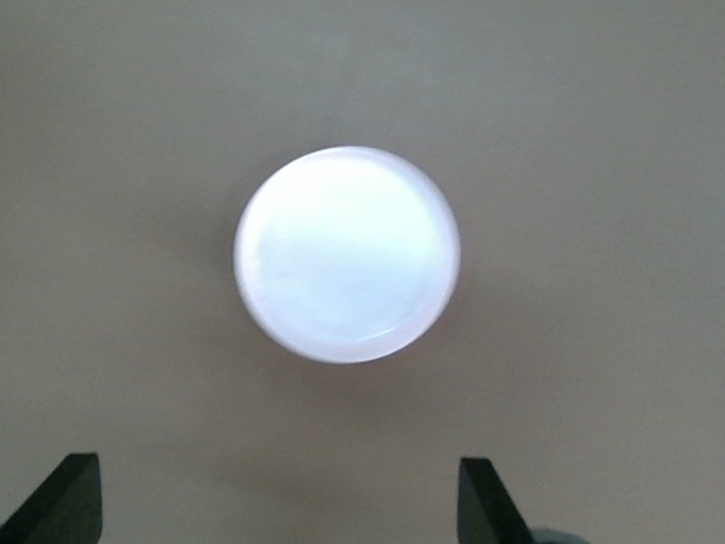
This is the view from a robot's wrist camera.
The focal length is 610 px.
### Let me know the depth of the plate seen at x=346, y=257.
roughly 532 mm

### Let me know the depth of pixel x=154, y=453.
roughly 571 mm

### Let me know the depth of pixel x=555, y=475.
roughly 581 mm

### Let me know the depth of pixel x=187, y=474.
roughly 576 mm

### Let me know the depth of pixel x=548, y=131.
roughly 517 mm

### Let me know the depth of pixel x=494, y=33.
roughly 500 mm

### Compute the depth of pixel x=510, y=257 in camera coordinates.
roughly 539 mm

